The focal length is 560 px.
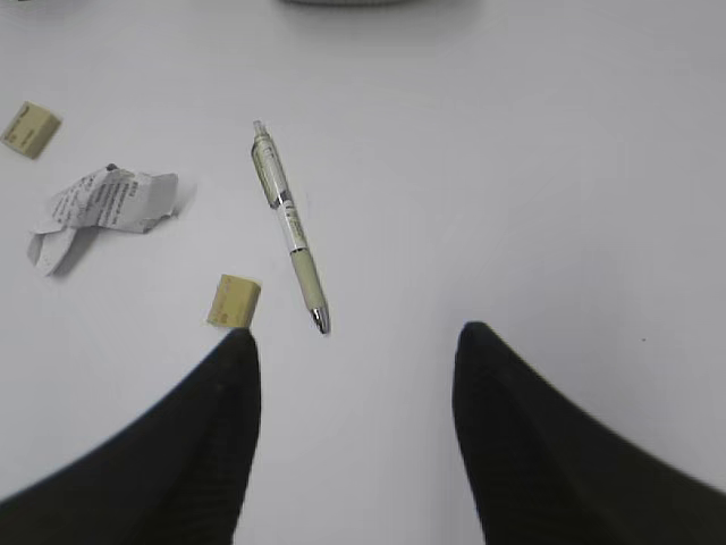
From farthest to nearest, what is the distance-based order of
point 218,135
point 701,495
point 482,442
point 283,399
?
point 218,135
point 283,399
point 482,442
point 701,495

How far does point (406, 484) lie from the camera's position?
0.33 m

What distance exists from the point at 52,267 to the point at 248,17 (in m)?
0.21

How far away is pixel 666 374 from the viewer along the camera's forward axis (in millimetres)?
339

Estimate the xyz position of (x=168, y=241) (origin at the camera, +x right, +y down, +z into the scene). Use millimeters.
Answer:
(-126, -7, 357)

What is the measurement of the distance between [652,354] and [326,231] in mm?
214

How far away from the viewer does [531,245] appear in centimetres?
35.6

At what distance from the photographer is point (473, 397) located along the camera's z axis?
106 mm

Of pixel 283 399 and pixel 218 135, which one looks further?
pixel 218 135

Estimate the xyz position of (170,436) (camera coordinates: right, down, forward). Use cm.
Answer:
(-2.7, 2.6, 7.8)

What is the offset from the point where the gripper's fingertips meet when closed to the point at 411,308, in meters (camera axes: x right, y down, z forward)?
(0.030, 0.010, 0.226)

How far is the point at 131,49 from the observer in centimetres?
38.8

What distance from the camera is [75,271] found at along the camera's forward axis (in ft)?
1.16

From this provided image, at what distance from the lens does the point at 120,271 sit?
13.90 inches

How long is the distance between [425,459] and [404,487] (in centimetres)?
2.0

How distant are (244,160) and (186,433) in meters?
0.31

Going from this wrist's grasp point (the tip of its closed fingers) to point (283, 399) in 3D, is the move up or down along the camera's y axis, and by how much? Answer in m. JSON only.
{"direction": "down", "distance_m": 0.063}

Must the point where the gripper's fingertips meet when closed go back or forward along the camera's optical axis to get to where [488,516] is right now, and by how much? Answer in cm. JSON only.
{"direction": "back", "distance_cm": 2.1}

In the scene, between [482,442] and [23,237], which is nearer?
[482,442]

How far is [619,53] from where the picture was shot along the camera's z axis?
38.7 centimetres

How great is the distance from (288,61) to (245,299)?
16.8cm

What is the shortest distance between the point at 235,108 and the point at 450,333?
20.7 cm

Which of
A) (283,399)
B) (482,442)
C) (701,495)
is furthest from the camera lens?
(283,399)

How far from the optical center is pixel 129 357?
34.2cm

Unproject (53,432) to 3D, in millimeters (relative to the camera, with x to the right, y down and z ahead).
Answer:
(-184, 107, 333)

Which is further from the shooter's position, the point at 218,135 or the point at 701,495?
the point at 218,135

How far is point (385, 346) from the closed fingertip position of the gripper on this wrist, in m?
0.22
